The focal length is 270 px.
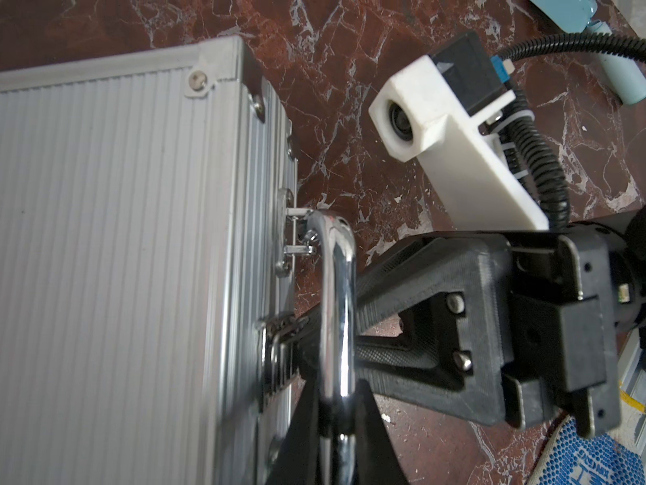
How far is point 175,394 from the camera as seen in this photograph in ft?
0.238

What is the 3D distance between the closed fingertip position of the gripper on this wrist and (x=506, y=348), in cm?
6.6

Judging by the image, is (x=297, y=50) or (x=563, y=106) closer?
(x=297, y=50)

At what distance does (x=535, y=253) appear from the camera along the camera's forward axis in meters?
0.096

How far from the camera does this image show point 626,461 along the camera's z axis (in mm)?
250

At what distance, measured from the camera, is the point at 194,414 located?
7.1 centimetres

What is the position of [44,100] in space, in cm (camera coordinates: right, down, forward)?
(-8.6, -4.2, 8.9)

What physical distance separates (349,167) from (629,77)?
384 millimetres

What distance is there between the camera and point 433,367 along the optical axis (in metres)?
0.118

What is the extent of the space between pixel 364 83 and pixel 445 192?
0.170 meters

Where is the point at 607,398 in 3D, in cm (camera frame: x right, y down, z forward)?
(9.3, 4.8, 8.4)

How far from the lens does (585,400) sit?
0.084 meters

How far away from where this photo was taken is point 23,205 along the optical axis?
8.5 cm

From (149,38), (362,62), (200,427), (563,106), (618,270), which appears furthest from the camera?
(563,106)

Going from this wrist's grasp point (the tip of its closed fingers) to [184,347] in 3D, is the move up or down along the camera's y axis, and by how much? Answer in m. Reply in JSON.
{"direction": "up", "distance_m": 0.024}

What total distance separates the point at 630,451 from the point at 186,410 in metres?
0.420

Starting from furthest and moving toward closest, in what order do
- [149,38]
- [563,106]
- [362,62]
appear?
[563,106] → [362,62] → [149,38]

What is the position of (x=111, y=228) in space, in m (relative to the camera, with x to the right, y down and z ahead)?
(-0.060, -0.004, 0.081)

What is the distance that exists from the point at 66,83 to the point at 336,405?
0.404 ft

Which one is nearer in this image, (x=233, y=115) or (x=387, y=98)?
(x=233, y=115)

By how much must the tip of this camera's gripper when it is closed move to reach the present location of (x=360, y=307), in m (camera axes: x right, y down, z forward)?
(0.010, -0.026, 0.011)

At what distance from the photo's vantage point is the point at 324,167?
0.240 meters

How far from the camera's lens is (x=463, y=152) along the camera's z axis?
115 millimetres

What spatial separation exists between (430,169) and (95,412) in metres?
0.154

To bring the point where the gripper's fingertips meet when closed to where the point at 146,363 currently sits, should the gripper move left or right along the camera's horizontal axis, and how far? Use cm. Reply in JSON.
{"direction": "left", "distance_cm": 5.2}

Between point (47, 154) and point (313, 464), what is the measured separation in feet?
0.363

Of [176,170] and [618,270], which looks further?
[618,270]
